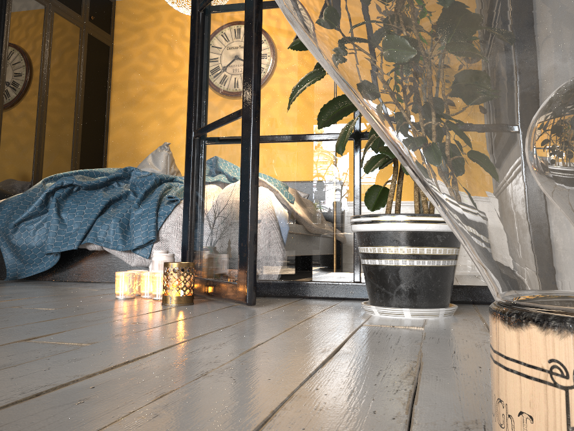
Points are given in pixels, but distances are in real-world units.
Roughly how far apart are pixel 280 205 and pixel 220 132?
388 mm

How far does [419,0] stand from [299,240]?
2056mm

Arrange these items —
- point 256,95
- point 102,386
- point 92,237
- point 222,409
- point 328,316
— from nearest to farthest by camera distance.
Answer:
point 222,409 → point 102,386 → point 328,316 → point 256,95 → point 92,237

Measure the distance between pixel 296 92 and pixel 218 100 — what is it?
463 mm

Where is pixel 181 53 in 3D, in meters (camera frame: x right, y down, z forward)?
(-1.01, -1.55, 5.41)

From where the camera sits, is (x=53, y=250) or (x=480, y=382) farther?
(x=53, y=250)

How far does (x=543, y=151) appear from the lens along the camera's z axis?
23 cm

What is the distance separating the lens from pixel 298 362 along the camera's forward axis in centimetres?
100

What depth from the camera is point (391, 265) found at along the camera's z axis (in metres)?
1.66

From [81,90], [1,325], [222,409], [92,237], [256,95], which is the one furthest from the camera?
[81,90]

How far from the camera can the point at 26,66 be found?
440cm

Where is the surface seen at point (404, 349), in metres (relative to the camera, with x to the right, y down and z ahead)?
(0.23, 0.26, 1.15)

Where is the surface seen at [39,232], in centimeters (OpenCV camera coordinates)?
(-129, 8, 303)

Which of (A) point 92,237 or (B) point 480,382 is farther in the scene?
(A) point 92,237

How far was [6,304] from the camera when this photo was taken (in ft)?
6.29

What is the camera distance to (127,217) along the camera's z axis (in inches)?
116

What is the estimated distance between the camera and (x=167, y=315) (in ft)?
5.44

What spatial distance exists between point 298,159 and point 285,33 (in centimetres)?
54

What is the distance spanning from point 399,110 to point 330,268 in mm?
1973

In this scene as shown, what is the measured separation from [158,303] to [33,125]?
10.2 feet

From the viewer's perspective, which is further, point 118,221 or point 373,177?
point 118,221

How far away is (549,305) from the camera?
276 millimetres

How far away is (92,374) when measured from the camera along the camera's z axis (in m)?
0.89
